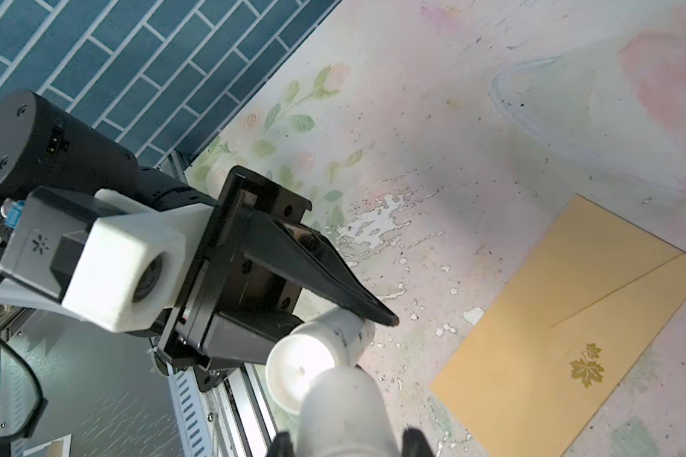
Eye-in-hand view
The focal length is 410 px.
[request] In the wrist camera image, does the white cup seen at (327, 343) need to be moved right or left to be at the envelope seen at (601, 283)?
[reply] Right
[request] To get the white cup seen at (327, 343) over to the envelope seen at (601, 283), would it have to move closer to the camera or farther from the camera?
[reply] Farther
